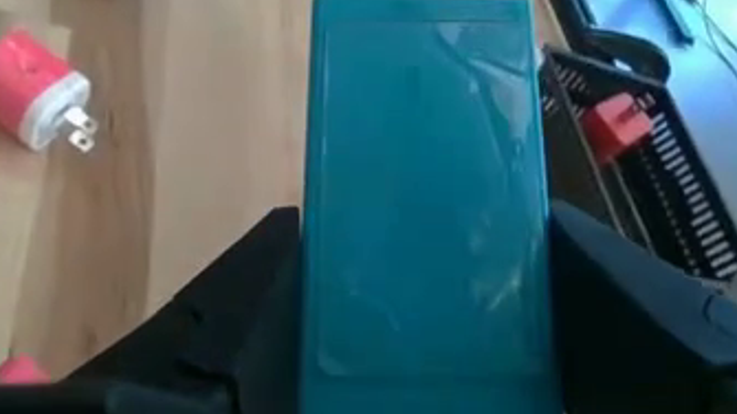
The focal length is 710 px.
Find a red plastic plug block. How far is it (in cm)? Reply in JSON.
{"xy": [617, 124], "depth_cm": 41.0}
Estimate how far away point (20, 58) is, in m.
0.265
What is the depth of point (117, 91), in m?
0.316
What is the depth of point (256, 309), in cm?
7.1
